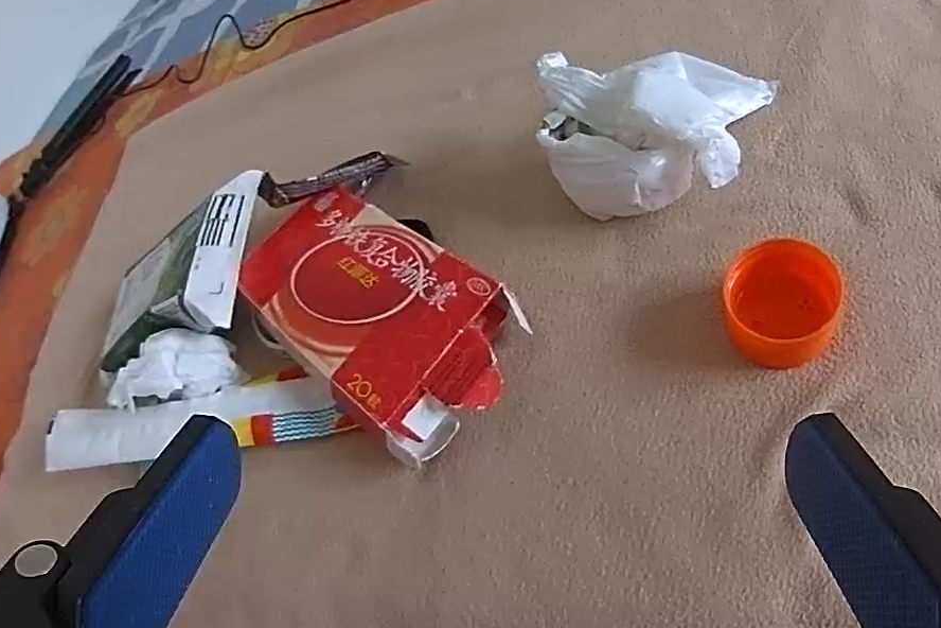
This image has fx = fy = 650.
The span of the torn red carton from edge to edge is 3 in.
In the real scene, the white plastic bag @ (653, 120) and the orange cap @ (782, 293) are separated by 3 in, point to point.
